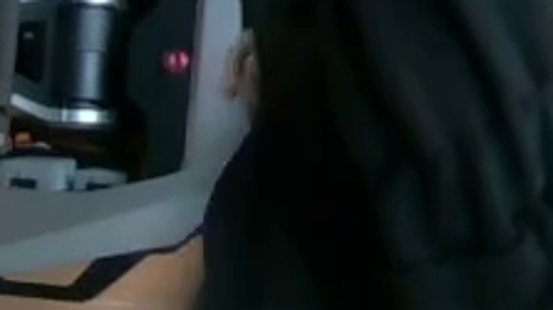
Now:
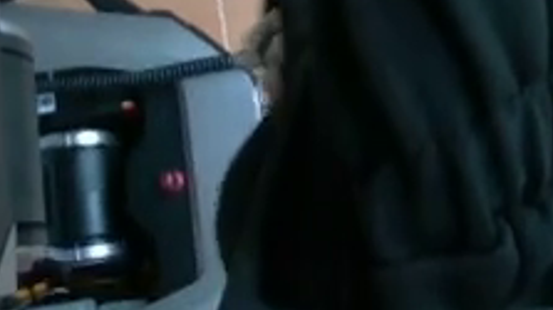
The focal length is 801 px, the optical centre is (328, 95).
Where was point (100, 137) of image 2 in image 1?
out of view
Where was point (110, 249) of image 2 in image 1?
[99, 116]
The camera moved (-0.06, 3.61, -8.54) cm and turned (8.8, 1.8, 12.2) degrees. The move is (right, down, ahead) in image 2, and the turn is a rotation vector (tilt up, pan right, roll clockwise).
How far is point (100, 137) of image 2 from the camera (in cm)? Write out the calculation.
Same point in image 1: out of view, so can't triangulate
Depth by eye: about 101.8 cm
